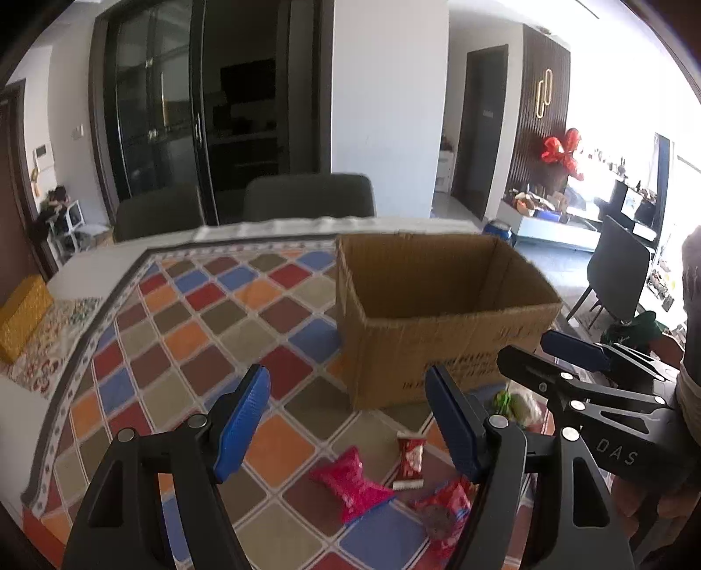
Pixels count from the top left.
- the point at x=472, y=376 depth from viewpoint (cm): 27.6
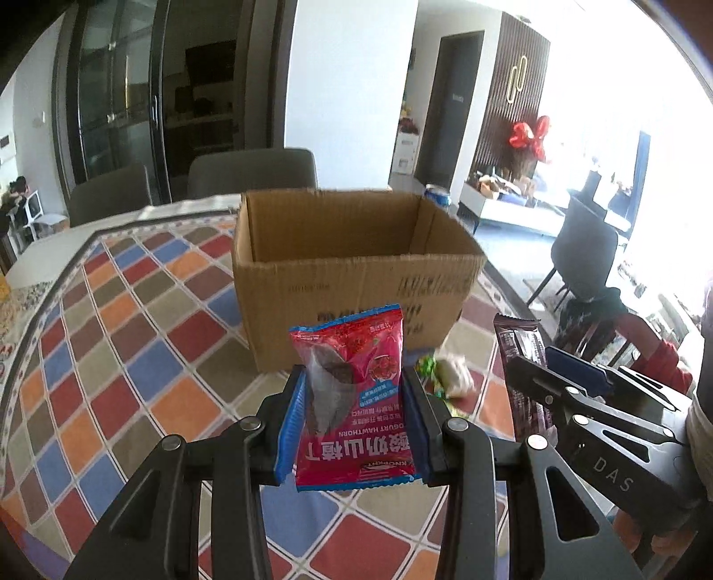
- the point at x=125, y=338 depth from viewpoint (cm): 28.4
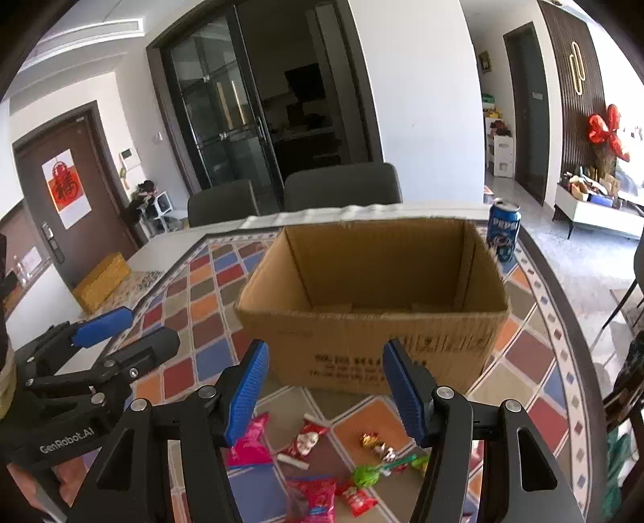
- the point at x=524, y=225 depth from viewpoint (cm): 166.4
